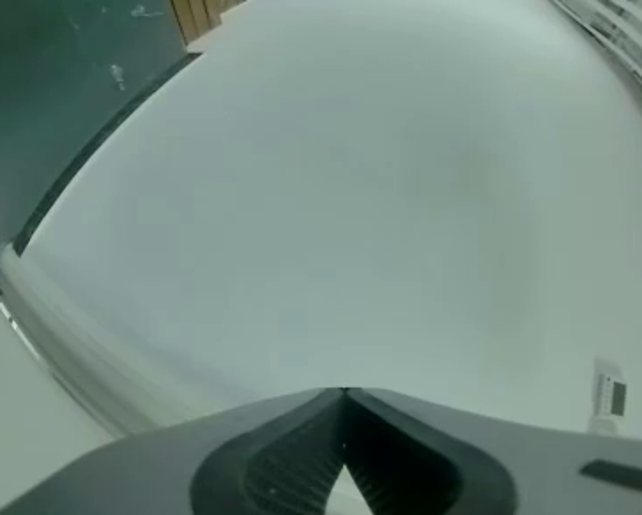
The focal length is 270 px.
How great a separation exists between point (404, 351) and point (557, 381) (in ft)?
1.027

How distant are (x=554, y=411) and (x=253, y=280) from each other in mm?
604

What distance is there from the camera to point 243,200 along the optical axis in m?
0.555

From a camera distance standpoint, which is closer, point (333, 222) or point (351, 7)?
point (333, 222)

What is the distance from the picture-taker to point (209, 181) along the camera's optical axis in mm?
585

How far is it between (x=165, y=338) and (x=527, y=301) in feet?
2.244

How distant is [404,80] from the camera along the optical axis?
2.428 ft

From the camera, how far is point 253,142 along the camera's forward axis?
2.072 ft

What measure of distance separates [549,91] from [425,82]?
0.585 meters

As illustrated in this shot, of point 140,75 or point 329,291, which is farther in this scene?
point 140,75

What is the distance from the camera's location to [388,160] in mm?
588

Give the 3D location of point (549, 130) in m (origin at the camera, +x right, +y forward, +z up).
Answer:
(0.734, 0.644, 0.417)

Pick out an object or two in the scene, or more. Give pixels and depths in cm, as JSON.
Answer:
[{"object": "bare white wall", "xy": [391, 190], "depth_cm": 55.0}]

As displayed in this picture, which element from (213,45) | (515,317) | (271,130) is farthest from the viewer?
(213,45)

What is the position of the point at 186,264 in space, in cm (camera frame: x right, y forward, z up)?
(-26.4, 49.7, -1.4)

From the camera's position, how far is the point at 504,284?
0.449 m

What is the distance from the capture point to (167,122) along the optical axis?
0.698 metres

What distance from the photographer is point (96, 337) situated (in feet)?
1.437
